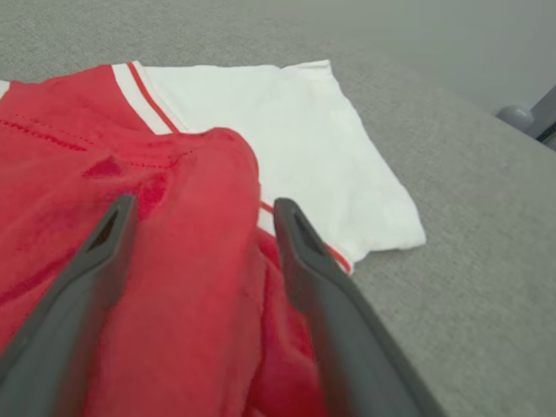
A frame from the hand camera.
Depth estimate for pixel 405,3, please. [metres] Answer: 0.481 metres.
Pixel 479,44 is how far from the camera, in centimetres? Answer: 46.7 centimetres.
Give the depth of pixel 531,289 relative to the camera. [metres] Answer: 0.173 metres.
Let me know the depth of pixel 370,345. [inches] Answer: 2.7 inches.
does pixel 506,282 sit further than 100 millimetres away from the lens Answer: Yep.
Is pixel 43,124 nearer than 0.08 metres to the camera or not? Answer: Nope.
